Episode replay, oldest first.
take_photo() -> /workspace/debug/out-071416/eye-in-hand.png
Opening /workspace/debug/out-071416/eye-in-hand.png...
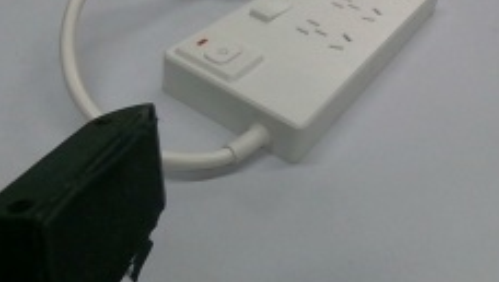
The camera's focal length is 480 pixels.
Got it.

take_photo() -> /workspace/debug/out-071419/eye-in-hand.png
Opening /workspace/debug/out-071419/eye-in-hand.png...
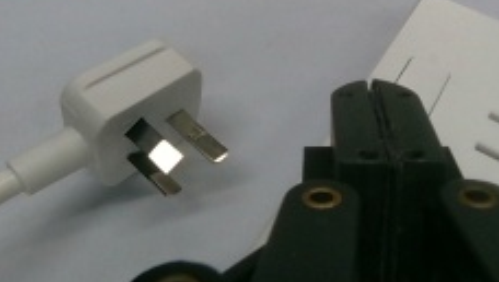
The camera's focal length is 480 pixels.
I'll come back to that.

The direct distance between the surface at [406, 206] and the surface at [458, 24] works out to 10.3 cm.
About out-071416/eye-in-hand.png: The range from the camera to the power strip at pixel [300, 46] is 26.4 cm.
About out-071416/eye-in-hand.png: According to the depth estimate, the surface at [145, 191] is 8.7 cm from the camera.
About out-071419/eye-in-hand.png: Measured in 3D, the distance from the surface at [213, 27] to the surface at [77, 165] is 8.2 cm.
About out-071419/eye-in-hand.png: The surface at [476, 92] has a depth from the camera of 13.7 cm.
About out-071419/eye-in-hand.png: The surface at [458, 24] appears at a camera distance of 15.2 cm.
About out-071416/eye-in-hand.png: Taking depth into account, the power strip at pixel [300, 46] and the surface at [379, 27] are 6.1 cm apart.
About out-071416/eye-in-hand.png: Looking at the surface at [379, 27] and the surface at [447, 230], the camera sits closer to the surface at [447, 230].
